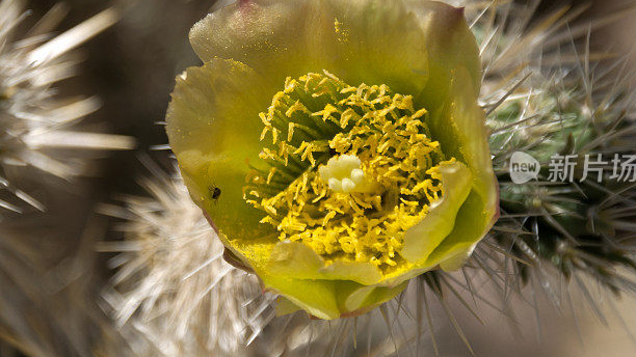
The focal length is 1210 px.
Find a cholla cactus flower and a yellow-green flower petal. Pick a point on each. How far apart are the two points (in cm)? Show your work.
Cholla cactus flower: pixel (338, 141), depth ≈ 17.4 cm
Yellow-green flower petal: pixel (219, 140), depth ≈ 17.0 cm
Gap in the image plane ≈ 1.7 cm
Depth gap = 17.4 - 17.0 = 0.4 cm
Total distance = √(gap in the image plane² + depth gap²) = √(1.7² + 0.4²) = 1.7 cm
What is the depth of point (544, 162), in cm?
17.9
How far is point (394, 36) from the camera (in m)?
0.16
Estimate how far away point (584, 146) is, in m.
0.18
